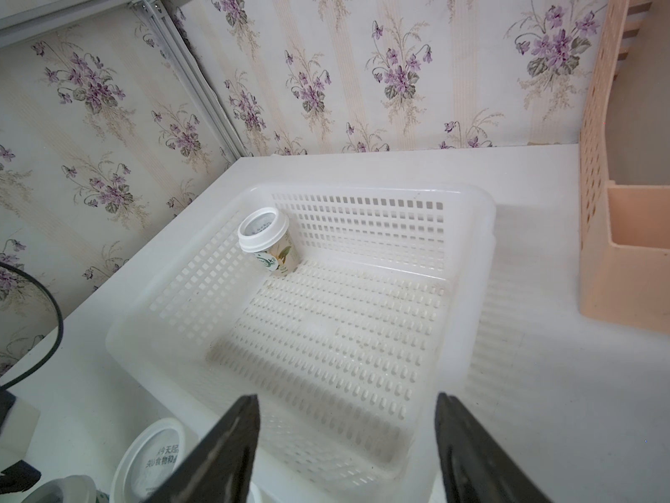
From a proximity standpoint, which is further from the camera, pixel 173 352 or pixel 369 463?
pixel 173 352

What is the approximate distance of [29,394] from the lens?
0.458 meters

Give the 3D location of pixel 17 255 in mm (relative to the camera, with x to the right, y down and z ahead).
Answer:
(-602, 8, 547)

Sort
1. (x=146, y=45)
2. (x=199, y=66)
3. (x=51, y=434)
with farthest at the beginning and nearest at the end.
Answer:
(x=199, y=66)
(x=146, y=45)
(x=51, y=434)

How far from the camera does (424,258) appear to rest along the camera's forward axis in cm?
33.7

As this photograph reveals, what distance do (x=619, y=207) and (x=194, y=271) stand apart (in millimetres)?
446

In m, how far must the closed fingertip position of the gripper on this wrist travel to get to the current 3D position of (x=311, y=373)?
0.229

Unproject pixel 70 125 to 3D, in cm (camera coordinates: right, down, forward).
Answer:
(-53.4, -23.8, 57.8)

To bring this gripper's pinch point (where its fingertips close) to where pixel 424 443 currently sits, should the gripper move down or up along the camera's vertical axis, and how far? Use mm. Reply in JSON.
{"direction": "down", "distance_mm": 47}

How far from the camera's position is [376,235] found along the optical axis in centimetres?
35.7

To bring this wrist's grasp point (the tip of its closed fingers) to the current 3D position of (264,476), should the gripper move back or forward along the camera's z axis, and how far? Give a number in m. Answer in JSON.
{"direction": "forward", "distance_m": 0.065}

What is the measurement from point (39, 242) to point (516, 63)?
0.911m

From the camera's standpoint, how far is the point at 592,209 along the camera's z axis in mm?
267

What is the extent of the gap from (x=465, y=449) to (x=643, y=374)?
255 mm

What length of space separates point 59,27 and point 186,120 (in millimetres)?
257

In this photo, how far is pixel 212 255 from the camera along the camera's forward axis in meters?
0.387

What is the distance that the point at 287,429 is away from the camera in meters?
0.259

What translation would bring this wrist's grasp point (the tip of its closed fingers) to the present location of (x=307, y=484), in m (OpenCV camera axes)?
(-0.018, 0.067, 0.057)

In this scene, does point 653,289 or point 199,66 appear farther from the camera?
point 199,66

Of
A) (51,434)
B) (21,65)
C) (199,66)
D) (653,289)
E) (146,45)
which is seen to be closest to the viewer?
(653,289)

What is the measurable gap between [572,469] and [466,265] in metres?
0.151

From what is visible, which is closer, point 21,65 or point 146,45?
point 21,65

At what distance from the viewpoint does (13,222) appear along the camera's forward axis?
536mm

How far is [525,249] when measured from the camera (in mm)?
325

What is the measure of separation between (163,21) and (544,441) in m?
0.948

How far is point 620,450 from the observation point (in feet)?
0.636

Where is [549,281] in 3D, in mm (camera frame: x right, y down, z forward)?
(225, 30, 290)
